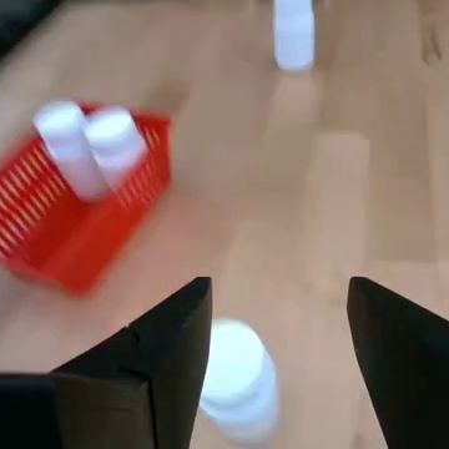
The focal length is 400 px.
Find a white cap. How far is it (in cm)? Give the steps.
Location: (236, 359)
Edges: (229, 402), (241, 322)
Size in pixels = √((241 − 229)² + (402 − 322)²) = 81 px
Physical size ≈ 3.5 cm
Depth = focal length × physical size / size in pixels = 400 × 3.5 / 81 = 17.3 cm
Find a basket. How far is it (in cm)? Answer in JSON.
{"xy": [53, 236], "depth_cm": 33.1}
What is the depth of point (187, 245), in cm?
31.0
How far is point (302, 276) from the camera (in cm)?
28.0
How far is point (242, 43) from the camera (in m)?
0.493
